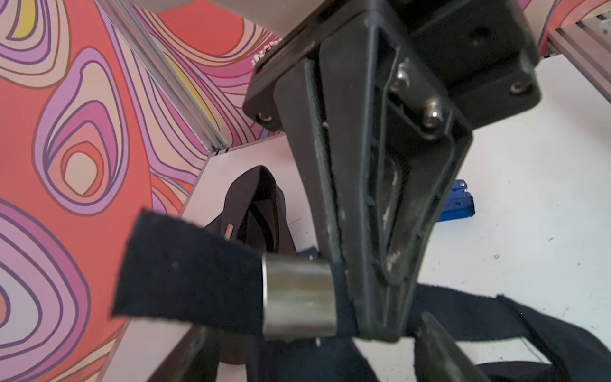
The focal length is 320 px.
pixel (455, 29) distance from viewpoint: 3.7 in.
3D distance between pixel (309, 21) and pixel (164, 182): 24.9 in.
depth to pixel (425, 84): 4.0 in.
